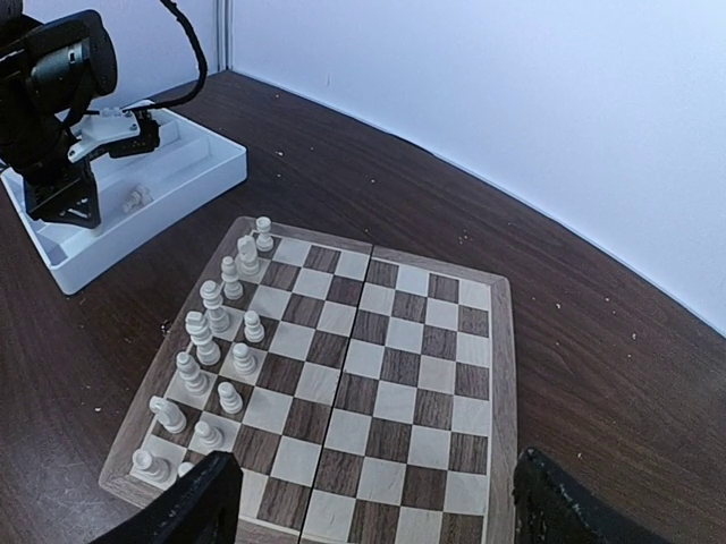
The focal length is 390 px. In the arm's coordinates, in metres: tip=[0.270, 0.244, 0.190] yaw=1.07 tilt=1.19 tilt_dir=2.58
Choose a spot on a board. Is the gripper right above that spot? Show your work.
Board: at (374, 431)
Going straight down, the gripper lands at: (339, 529)
Gap right in the image ≈ 0.023 m
Gap up in the image ≈ 0.071 m
Image right, in the arm's axes = (cos(yaw), sin(yaw)) = (cos(1.07), sin(1.07)) = (0.480, 0.877)
Image up, in the arm's axes = (-sin(yaw), cos(yaw)) = (-0.877, 0.480)
Move = gap right × image right + gap up × image up = 0.023 × (0.480, 0.877) + 0.071 × (-0.877, 0.480) = (-0.051, 0.054) m
Goal = tip + move = (0.270, 0.244) + (-0.051, 0.054) = (0.219, 0.298) m
Distance to move = √((-0.051)² + 0.054²) = 0.074 m
Lined up (within 0.02 m)? 0.074 ≥ 0.02, so no
